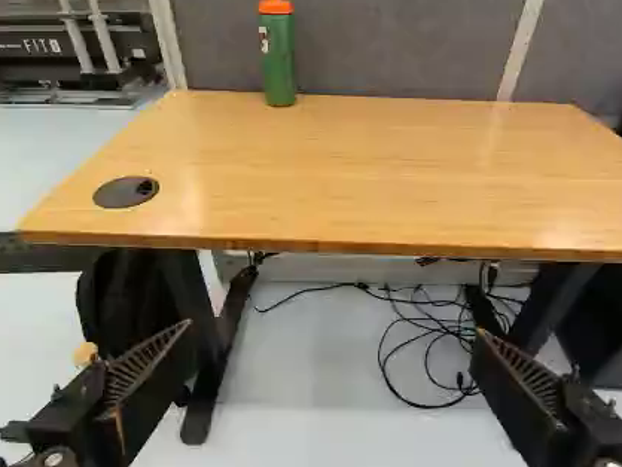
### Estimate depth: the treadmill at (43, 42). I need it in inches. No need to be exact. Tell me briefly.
Maybe 107 in.

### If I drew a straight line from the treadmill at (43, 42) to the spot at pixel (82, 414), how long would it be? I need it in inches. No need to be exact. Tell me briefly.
It comes to 137 in.

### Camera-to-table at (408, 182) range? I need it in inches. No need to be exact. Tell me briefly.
Depth: 23 in.

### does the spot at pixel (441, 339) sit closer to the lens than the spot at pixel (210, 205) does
Nope

